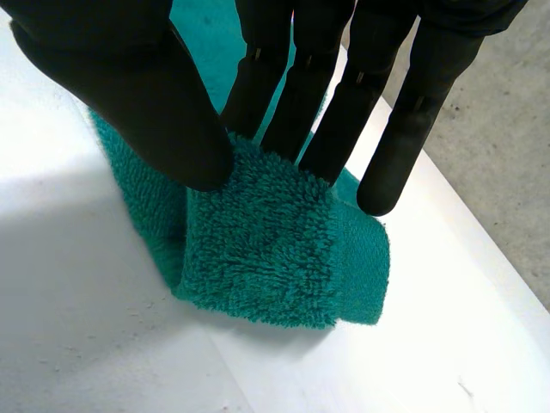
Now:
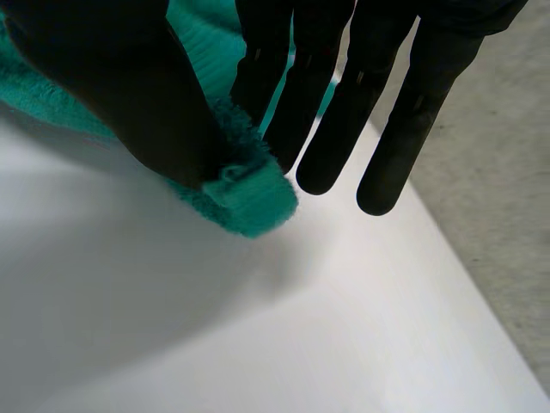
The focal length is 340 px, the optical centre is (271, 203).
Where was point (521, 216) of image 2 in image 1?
[534, 183]
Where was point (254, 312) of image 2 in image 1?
[382, 318]
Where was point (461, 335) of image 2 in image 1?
[495, 296]
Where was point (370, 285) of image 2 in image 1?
[433, 274]
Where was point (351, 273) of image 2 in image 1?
[420, 268]
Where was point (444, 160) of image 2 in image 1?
[462, 138]
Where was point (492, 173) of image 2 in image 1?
[507, 147]
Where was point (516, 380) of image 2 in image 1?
[537, 322]
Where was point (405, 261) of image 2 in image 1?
[447, 243]
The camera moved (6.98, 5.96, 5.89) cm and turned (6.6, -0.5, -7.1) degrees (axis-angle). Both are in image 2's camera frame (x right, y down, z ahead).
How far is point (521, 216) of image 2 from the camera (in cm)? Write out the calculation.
In image 1: (534, 183)
Lens distortion: small
With the camera's turn undone = (534, 183) rotated by (-6.6, 0.5, 7.1) degrees = (538, 255)
Disparity in y = 255 - 216 = 39 px
Pixels from centre = 255 - 203 = 52 px
Depth = (focal length · move down - pixels from centre · move ahead) / disparity = (340 · 5.96 - 52 · 5.89) / 39 = (2026.4 - 306.28) / 39 = 1720.12 / 39 = 44.1 cm
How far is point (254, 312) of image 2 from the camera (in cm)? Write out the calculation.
In image 1: (382, 318)
Lens distortion: small
With the camera's turn undone = (382, 318) rotated by (-6.6, 0.5, 7.1) degrees = (373, 378)
Disparity in x = 373 - 254 = 119 px
Pixels from centre = 373 - 271 = 102 px
Depth = (focal length · move right - pixels from centre · move ahead) / disparity = (340 · 6.98 - 102 · 5.89) / 119 = (2373.2 - 600.78) / 119 = 1772.42 / 119 = 14.9 cm
